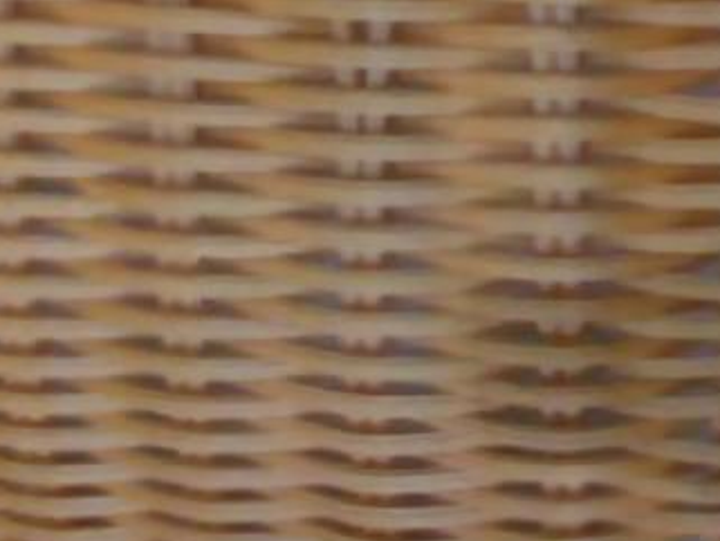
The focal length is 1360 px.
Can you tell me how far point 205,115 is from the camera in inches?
7.00

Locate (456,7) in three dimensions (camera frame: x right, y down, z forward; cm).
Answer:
(1.2, -3.3, 16.8)

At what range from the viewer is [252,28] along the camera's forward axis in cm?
17.4

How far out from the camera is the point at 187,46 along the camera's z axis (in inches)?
6.96

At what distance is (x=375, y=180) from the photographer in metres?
0.18

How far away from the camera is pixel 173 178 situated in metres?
0.18

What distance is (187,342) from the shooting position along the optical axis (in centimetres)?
18.8

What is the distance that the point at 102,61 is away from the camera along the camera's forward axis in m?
0.18

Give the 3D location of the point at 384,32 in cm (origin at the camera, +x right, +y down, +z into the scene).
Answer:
(0.3, -3.0, 17.0)

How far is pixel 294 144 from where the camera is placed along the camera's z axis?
0.18m

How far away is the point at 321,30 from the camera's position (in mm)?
172
